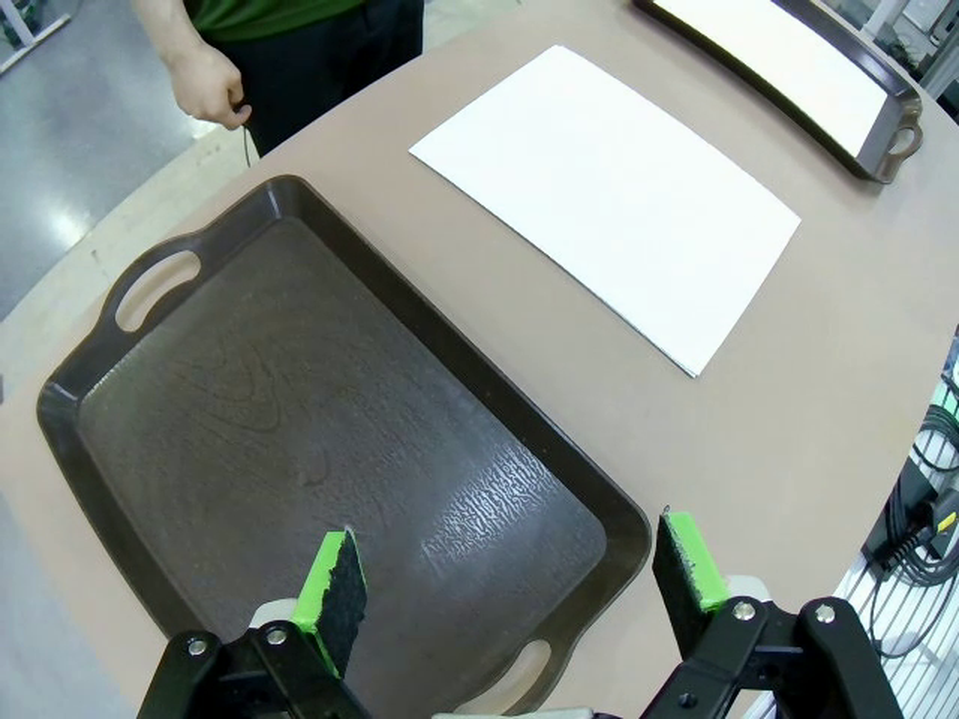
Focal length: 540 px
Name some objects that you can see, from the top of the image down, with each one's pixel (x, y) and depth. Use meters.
1. white paper sheet: [794, 59], 0.513 m
2. dark brown tray: [877, 161], 0.471 m
3. white paper sheet: [645, 213], 0.426 m
4. dark brown tray: [259, 382], 0.363 m
5. black cable: [902, 553], 0.460 m

